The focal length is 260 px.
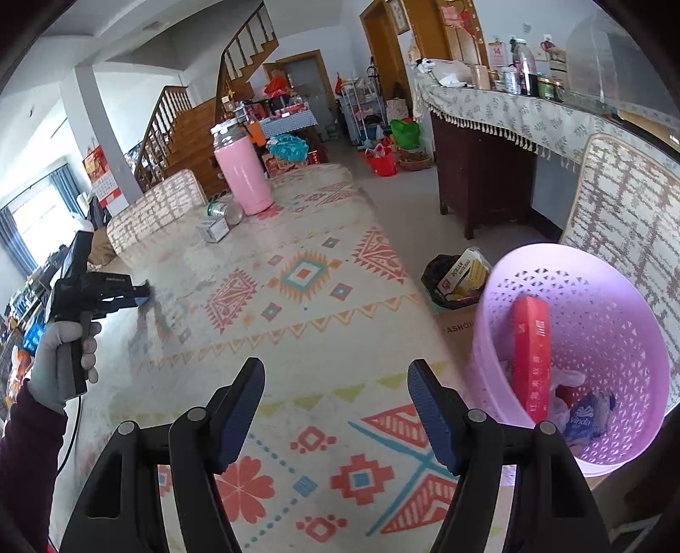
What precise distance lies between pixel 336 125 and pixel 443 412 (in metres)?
4.851

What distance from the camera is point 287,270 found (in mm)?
296

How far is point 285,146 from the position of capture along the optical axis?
215.1 cm

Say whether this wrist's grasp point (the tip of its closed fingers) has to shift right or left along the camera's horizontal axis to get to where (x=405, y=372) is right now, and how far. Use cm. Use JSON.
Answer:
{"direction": "right", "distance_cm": 4.8}

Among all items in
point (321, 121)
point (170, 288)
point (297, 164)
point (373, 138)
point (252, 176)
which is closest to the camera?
point (170, 288)

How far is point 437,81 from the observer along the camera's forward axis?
100.8 cm

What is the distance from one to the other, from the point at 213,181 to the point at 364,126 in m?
2.200

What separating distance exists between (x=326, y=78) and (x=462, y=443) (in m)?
5.135

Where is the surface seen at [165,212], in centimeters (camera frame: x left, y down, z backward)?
(54.4, -25.9, -68.2)

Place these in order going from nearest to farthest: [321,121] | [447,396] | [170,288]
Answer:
[447,396] → [170,288] → [321,121]

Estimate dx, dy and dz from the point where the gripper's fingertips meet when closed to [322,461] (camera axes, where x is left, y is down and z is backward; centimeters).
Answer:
(0.9, 6.9, -1.1)

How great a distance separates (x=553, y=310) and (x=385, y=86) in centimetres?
387.2

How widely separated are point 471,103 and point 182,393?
1.313m

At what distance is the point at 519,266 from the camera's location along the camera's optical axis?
0.199 meters

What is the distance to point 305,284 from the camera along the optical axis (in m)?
0.269

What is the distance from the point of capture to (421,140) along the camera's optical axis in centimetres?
241.7

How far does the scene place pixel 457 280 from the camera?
871 millimetres

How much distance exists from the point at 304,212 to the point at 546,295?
1.187 feet

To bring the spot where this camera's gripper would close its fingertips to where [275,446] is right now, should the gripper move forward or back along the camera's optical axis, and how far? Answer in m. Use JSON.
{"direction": "forward", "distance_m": 0.024}

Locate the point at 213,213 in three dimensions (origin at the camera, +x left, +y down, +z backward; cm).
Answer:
(23.8, -15.7, -45.6)

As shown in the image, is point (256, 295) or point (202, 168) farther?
point (202, 168)

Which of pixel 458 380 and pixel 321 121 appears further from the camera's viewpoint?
pixel 321 121

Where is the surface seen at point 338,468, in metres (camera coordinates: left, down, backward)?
(-0.002, 0.108, -0.134)

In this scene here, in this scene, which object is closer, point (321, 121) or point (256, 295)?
point (256, 295)

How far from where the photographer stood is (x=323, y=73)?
338.7cm

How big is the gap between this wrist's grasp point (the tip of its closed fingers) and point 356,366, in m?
0.061

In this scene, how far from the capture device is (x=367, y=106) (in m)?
3.015
